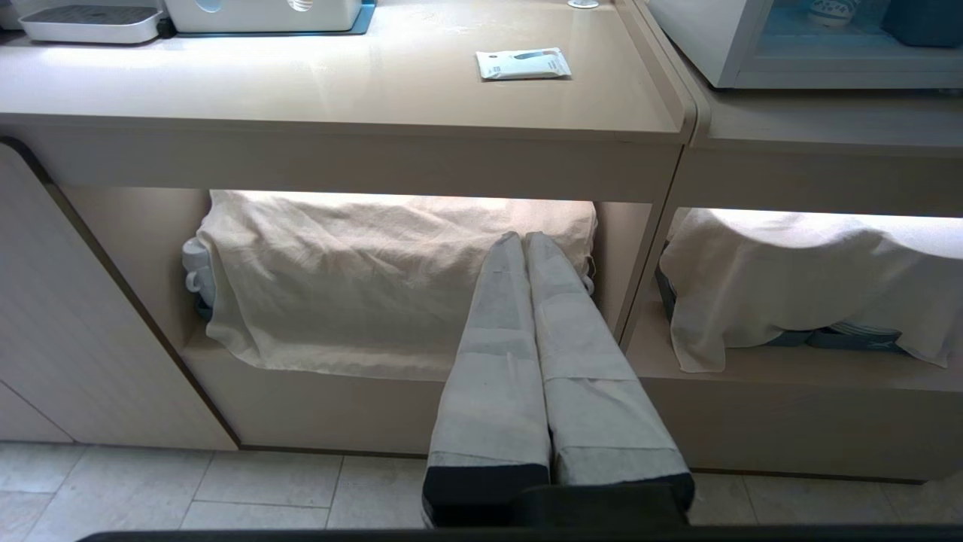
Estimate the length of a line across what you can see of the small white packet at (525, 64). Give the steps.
Real size ~ 12.0 cm
Opposite edges: (479, 67), (565, 62)
Apparent size = sqrt((565 - 479)**2 + (67 - 62)**2) = 86 px
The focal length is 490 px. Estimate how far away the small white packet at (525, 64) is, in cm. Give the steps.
Distance from the camera = focal length * real size / apparent size = 490 * 12.0 / 86 = 68.4 cm
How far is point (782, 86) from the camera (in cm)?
60.8
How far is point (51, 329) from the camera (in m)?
0.885
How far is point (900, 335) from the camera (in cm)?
90.1
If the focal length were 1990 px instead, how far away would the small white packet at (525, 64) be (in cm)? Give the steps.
Distance from the camera = focal length * real size / apparent size = 1990 * 12.0 / 86 = 277.7 cm
